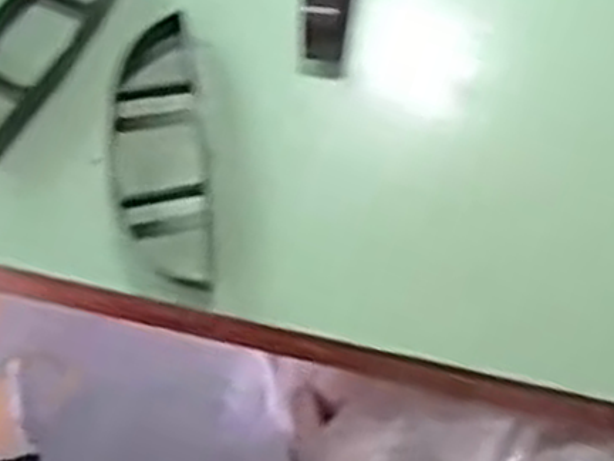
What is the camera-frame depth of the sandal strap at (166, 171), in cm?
77.6
